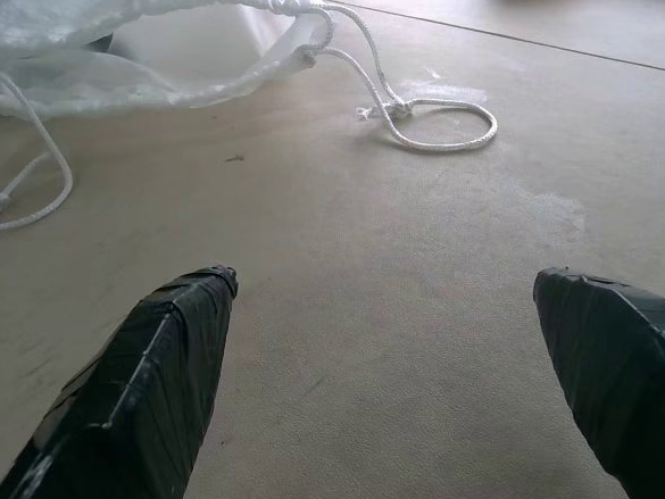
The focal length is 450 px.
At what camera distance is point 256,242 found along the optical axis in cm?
14.8

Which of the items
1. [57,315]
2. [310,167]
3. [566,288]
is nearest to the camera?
[566,288]

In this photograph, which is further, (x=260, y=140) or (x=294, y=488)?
(x=260, y=140)

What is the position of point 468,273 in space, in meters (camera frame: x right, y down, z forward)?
(0.040, 0.007, 0.133)

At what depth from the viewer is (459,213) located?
0.506ft

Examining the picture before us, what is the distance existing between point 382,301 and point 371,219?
1.45 inches

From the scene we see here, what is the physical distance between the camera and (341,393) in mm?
107

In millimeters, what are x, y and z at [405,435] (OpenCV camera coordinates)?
(16, 41, 98)

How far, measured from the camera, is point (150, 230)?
0.160 metres

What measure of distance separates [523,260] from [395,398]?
0.201 feet

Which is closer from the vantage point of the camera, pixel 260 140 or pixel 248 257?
pixel 248 257

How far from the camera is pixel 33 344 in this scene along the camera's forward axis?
0.126 meters

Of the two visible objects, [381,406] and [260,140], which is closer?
[381,406]

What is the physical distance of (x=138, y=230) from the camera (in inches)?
6.35

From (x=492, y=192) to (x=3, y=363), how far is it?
16.1 centimetres

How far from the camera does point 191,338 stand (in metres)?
0.075

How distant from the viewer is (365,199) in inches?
6.44

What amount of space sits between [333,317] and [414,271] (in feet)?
0.096

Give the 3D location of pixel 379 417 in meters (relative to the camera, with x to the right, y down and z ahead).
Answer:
(0.011, 0.038, 0.102)

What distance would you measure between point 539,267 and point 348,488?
0.274 feet

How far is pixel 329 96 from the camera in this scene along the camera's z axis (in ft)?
0.764

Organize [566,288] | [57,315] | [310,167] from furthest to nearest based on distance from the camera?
[310,167] > [57,315] > [566,288]

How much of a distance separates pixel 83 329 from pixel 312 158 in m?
0.105
